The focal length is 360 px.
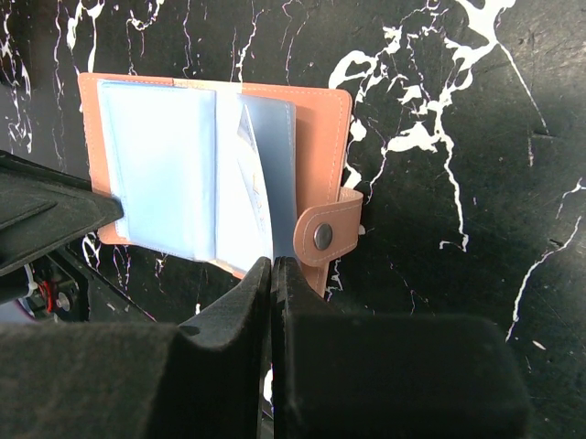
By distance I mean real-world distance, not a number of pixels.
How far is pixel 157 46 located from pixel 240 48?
0.06 meters

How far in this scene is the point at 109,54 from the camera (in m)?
0.23

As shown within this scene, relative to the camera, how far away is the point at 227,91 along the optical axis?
0.605ft

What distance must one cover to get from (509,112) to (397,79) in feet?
0.14

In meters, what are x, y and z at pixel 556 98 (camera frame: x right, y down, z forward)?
(0.083, -0.040, 0.113)

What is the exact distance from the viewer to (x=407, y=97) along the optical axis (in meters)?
0.14

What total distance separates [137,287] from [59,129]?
144 mm

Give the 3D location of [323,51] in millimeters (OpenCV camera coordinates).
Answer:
(13, -72, 151)

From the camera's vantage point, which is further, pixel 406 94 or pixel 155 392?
pixel 406 94

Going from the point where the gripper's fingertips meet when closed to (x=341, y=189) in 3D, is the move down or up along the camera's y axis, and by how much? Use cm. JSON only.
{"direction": "up", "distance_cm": 3.2}

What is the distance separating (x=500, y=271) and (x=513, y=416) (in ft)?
0.40

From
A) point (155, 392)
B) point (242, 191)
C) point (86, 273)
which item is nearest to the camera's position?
point (155, 392)

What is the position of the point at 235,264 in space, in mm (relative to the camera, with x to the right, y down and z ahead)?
(-31, 22, 193)

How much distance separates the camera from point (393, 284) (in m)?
0.16

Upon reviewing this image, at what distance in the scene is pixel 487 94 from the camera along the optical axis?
0.12 m

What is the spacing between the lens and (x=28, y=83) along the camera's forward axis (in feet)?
0.98

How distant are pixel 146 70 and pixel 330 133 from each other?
0.13m

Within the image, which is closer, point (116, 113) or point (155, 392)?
point (155, 392)

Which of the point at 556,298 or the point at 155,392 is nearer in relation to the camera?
the point at 155,392

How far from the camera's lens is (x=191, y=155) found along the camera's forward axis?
0.18m

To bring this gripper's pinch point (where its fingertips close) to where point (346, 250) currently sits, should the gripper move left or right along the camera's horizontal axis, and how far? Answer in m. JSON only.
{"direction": "right", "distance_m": 0.031}

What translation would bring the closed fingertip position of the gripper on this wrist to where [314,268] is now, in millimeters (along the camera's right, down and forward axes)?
(17, 3, 11)

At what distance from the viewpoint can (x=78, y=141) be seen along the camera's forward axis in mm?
278

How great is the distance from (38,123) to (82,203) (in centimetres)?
15.6

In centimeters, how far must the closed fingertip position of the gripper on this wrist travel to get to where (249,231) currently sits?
3.5

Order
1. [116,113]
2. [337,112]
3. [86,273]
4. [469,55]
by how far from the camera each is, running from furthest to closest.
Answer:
[86,273], [116,113], [337,112], [469,55]

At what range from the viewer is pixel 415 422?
2.9 centimetres
